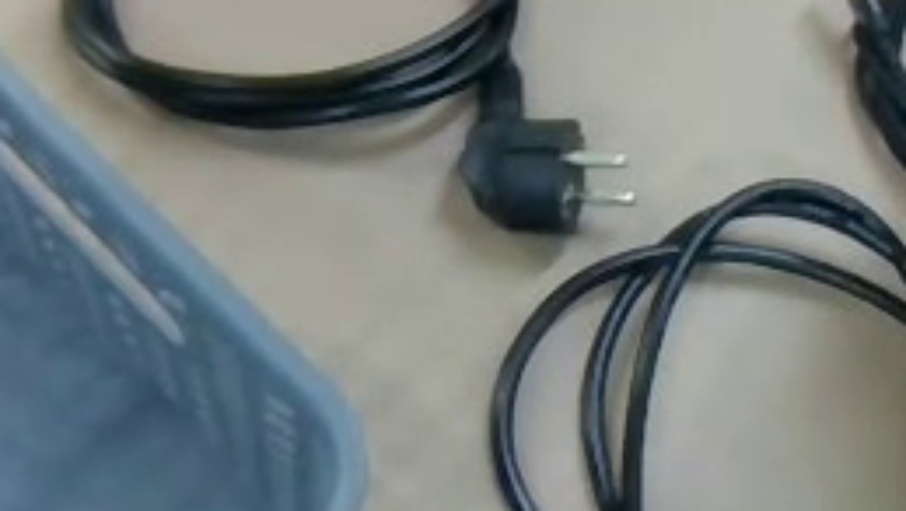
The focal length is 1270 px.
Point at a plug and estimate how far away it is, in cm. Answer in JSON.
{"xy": [522, 166], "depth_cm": 38.5}
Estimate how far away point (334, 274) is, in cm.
39.4
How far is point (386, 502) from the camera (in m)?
0.38
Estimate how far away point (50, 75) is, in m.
0.40
